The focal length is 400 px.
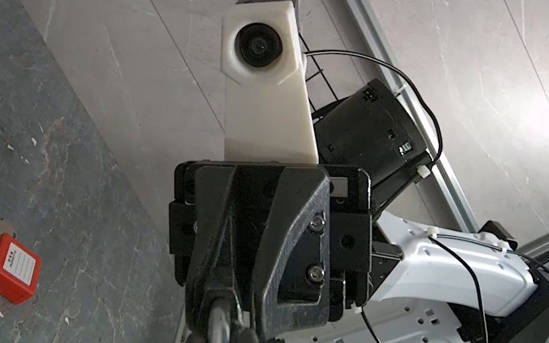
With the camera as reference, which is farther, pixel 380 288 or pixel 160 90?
pixel 160 90

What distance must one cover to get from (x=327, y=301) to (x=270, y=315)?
4.9cm

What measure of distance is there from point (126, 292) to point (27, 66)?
32.6cm

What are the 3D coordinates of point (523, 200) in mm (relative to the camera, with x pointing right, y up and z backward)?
(435, -42, -786)

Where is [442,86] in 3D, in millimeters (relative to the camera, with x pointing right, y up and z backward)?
(282, 141, -721)

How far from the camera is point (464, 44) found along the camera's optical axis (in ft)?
2.31

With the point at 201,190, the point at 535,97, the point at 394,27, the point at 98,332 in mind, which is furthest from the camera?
the point at 535,97

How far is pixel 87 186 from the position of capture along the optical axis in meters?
0.53

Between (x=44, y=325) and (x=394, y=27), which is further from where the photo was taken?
(x=394, y=27)

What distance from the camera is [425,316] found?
0.47 meters

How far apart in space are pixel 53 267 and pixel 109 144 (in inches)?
13.57

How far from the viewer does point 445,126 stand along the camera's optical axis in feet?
2.43

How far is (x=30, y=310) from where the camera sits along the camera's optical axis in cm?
34.7

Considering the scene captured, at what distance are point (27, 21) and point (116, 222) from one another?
13.13 inches

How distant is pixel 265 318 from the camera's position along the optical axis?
14.5 cm

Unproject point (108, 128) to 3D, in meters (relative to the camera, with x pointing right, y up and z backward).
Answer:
(-0.309, 0.076, -0.696)

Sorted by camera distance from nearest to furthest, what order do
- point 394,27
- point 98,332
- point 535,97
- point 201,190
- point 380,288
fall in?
point 201,190 < point 380,288 < point 98,332 < point 394,27 < point 535,97

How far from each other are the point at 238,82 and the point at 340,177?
0.219ft

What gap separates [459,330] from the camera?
1.526 ft

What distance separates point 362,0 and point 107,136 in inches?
19.44

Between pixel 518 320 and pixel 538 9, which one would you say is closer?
pixel 518 320

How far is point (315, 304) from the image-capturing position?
184 mm

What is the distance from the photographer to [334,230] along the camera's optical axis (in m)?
0.21
